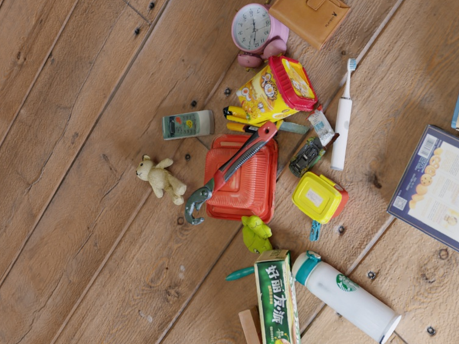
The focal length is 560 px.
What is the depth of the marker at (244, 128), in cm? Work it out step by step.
Opposite edges: (226, 124), (256, 130)
Physical span parallel to the image plane ≈ 6.6 cm
Apparent span = √((256 − 226)² + (130 − 124)²) = 31 px
Distance = focal length × physical span / apparent span = 560 × 6.6 / 31 = 119.2 cm
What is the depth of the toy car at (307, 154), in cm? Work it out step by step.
Opposite edges: (320, 140), (291, 173)
Physical span parallel to the image plane ≈ 8.7 cm
Apparent span = √((320 − 291)² + (173 − 140)²) = 44 px
Distance = focal length × physical span / apparent span = 560 × 8.7 / 44 = 110.7 cm
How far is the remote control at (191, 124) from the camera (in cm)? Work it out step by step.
Opposite edges: (162, 128), (214, 121)
Physical span parallel to the image plane ≈ 12.0 cm
Apparent span = √((214 − 162)² + (128 − 121)²) = 52 px
Distance = focal length × physical span / apparent span = 560 × 12.0 / 52 = 129.2 cm
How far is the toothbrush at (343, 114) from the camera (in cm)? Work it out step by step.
Opposite edges: (351, 58), (336, 170)
Physical span parallel to the image plane ≈ 22.3 cm
Apparent span = √((351 − 336)² + (170 − 58)²) = 113 px
Distance = focal length × physical span / apparent span = 560 × 22.3 / 113 = 110.5 cm
